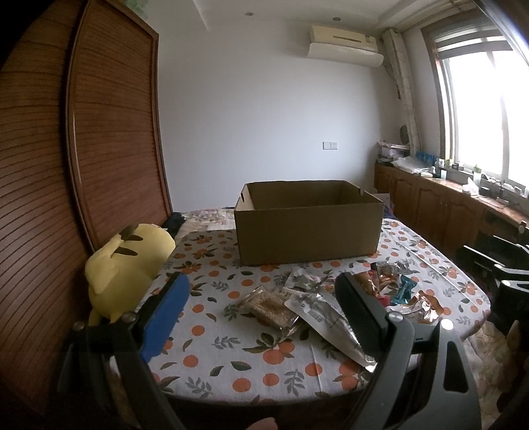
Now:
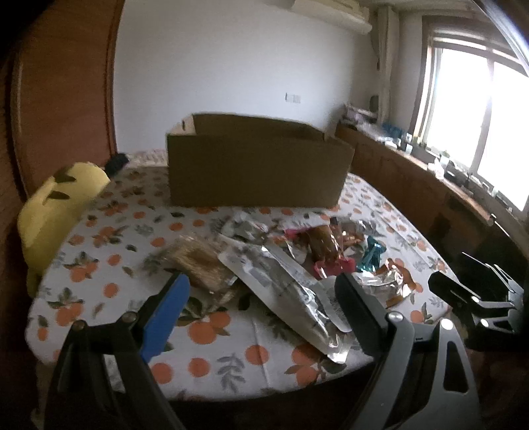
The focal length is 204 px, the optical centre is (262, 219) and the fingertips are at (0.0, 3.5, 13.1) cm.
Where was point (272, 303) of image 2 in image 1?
[325, 333]
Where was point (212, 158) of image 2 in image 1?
[272, 228]
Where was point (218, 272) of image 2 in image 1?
[284, 314]
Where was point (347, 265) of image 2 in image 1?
[383, 300]
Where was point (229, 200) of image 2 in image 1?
[286, 258]
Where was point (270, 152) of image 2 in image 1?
[317, 219]
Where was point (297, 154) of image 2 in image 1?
[338, 218]
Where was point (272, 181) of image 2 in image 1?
[321, 241]
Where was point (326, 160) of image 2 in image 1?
[362, 218]
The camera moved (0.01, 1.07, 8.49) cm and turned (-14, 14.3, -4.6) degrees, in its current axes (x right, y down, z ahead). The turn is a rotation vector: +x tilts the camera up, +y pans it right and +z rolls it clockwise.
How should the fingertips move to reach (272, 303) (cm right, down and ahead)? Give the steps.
In image 1: (325, 333)
Lens distortion: too large to triangulate
Depth ≈ 19.0 cm
Right of the camera ≈ 1.0 cm
Down from the camera ≈ 8.3 cm
From the fingertips = (right, down, depth) - fingertips = (1.0, 8.3, 19.0) - (0.0, 3.5, 13.1) = (1.0, 4.8, 5.9) cm
Between the fingers? no
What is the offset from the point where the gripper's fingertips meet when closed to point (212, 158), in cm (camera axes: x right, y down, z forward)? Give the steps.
In image 1: (272, 228)
Lens distortion: too large to triangulate
Depth ≈ 28.3 cm
Right of the camera ≈ -7.3 cm
Down from the camera ≈ -9.0 cm
From the fingertips = (right, down, depth) - fingertips = (-7.3, -9.0, 28.3) - (0.0, 3.5, 13.1) = (-7.3, -12.5, 15.2) cm
Between the fingers? no
